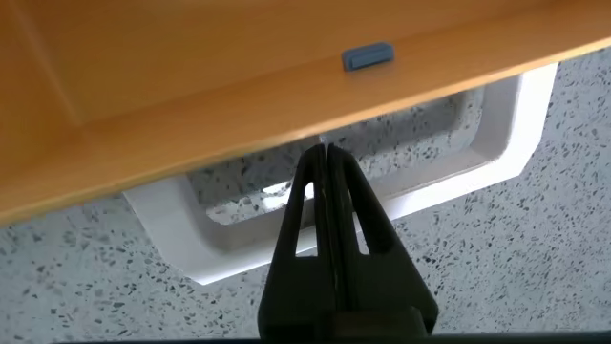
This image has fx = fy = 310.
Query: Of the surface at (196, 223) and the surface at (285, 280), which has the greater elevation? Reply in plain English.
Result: Of the surface at (196, 223) and the surface at (285, 280), the surface at (285, 280) is higher.
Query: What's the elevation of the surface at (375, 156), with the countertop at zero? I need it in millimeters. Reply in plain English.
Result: Measured up from the countertop, the surface at (375, 156) is at 0 mm.
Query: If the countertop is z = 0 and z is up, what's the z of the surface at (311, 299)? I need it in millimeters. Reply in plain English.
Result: Relative to the countertop, the height of the surface at (311, 299) is 76 mm.
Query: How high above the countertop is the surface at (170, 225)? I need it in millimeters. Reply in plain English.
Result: Relative to the countertop, the height of the surface at (170, 225) is 21 mm.
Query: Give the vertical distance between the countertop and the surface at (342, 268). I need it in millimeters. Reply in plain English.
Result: Relative to the countertop, the height of the surface at (342, 268) is 69 mm.
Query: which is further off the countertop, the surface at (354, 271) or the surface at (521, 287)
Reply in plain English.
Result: Of the surface at (354, 271) and the surface at (521, 287), the surface at (354, 271) is higher.
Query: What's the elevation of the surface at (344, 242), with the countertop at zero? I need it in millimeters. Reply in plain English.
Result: Relative to the countertop, the height of the surface at (344, 242) is 64 mm.
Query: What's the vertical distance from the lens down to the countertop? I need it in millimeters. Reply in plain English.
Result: The lens's height over the countertop is 125 mm.
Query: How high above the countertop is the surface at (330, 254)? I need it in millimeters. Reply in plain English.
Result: The surface at (330, 254) is 65 mm above the countertop.
